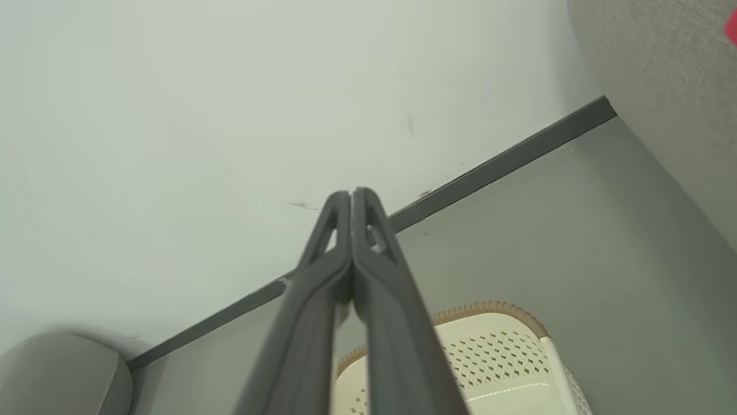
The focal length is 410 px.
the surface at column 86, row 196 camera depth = 74 cm
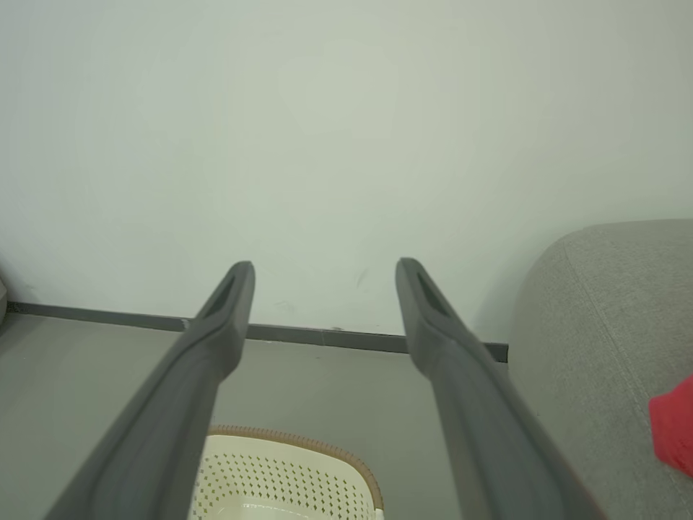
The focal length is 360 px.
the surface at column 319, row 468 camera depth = 48 cm
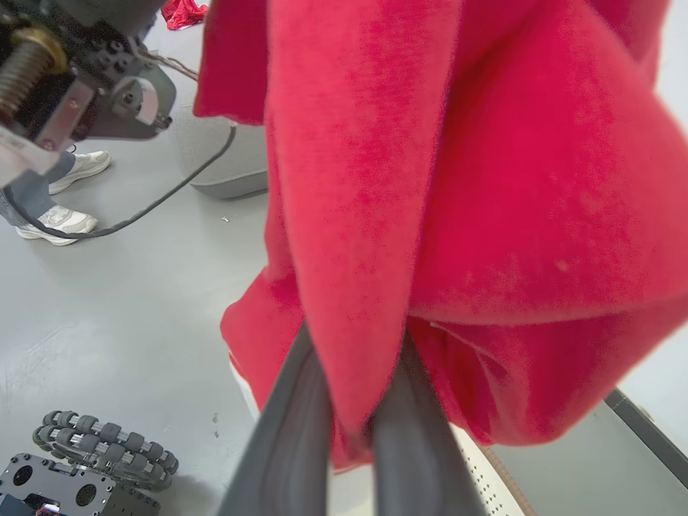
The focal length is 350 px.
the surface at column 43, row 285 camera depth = 97 cm
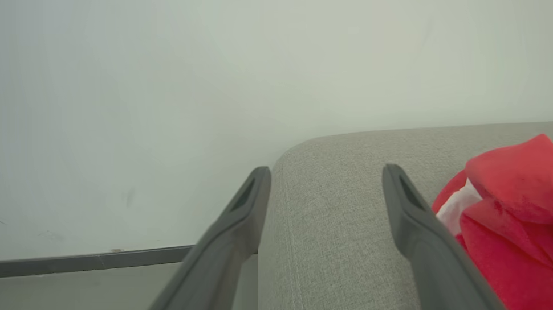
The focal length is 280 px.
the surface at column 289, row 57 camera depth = 42 cm
